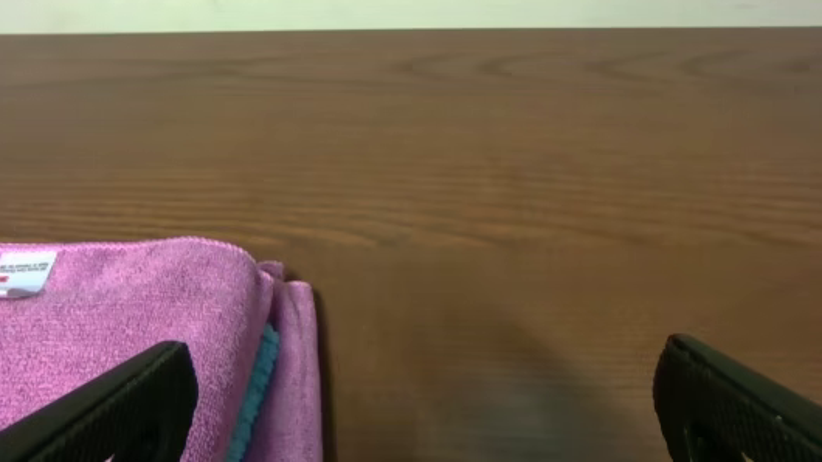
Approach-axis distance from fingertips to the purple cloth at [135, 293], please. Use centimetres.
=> 8.4 centimetres
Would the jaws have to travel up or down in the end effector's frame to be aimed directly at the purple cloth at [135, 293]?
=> down
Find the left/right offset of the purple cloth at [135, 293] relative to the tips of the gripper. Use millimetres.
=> left: 108 millimetres
